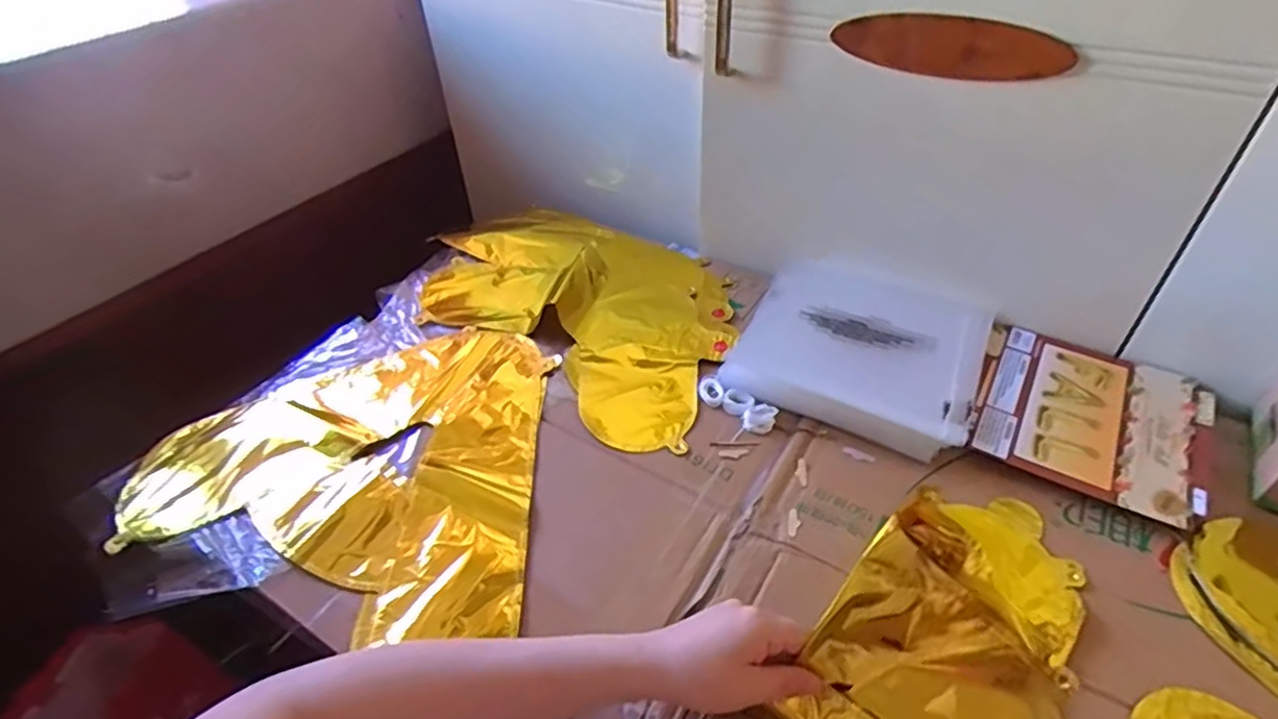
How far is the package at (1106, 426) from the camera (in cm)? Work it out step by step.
Opposite edges: (971, 426), (1206, 494)
Actual size ≈ 22.1 cm
Size in pixels = √((1206 - 971)² + (494 - 426)²) = 245 px
Focal length ≈ 670 px
Distance from the camera = focal length · actual size / size in pixels = 670 · 22.1 / 245 = 60.4 cm
